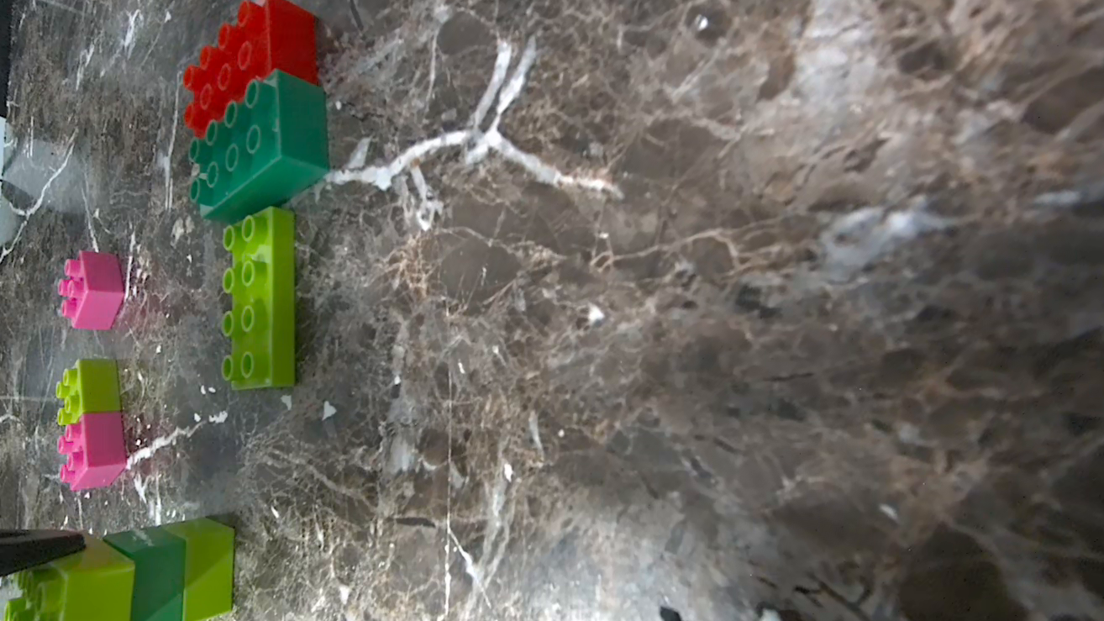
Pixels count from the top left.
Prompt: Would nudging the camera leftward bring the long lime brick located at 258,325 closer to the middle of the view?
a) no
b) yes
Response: b

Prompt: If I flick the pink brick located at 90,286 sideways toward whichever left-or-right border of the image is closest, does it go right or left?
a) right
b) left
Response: b

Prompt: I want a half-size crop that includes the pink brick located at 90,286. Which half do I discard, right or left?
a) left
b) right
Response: b

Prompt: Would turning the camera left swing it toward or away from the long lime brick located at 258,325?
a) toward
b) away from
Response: a

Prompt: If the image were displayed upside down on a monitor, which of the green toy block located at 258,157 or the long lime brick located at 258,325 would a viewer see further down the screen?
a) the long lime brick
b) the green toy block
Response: b

